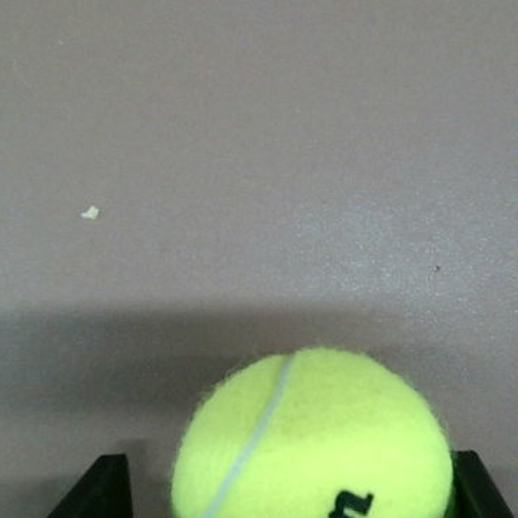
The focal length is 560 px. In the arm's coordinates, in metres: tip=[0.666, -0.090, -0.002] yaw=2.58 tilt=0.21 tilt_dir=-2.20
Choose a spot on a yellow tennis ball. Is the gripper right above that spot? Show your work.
Yellow tennis ball: at (312, 478)
Spot straight below the gripper: (290, 468)
Error right in the picture ≈ 0.007 m
Error up in the picture ≈ 0.013 m
Picture right, in the arm's axes = (cos(yaw), sin(yaw)) = (cos(2.58), sin(2.58)) = (-0.846, 0.533)
Picture up, in the arm's axes = (-sin(yaw), cos(yaw)) = (-0.533, -0.846)
Move = error right * picture right + error up * picture up = 0.007 * (-0.846, 0.533) + 0.013 * (-0.533, -0.846) = (-0.013, -0.007) m
Target = tip + move = (0.666, -0.090) + (-0.013, -0.007) = (0.653, -0.097) m
Length of the move = sqrt((-0.013)^2 + (-0.007)^2) = 0.015 m
Lined up (within 0.02 m)? 0.015 < 0.02, so yes
